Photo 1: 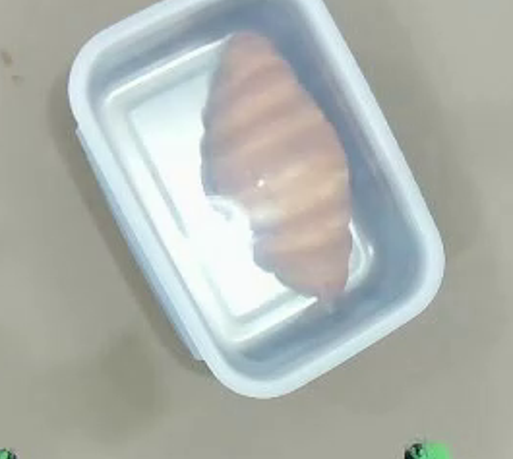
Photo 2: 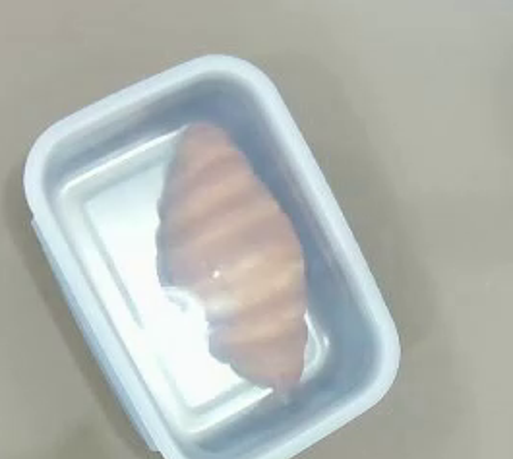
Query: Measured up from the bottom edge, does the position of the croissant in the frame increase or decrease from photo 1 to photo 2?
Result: decrease
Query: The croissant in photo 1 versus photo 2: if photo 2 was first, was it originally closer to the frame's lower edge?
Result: yes
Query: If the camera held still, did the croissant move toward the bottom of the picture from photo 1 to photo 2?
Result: yes
